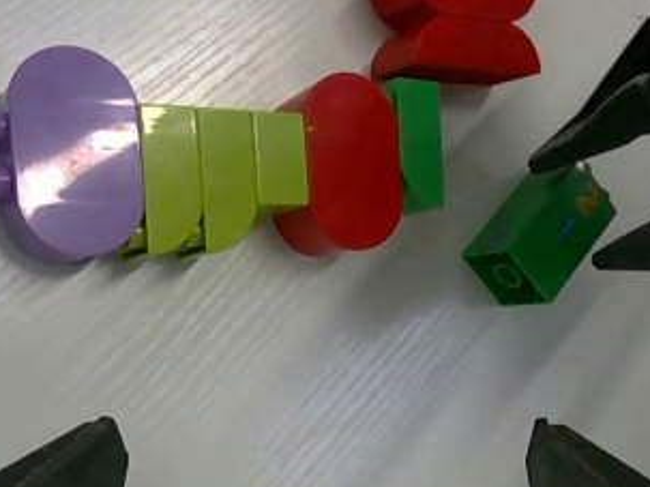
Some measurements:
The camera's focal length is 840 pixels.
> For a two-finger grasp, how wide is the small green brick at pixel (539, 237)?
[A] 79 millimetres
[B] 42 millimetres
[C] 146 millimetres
[B] 42 millimetres
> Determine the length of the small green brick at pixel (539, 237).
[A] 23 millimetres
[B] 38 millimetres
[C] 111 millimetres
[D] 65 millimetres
[D] 65 millimetres
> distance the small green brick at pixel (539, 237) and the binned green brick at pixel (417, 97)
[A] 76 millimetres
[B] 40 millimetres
[A] 76 millimetres
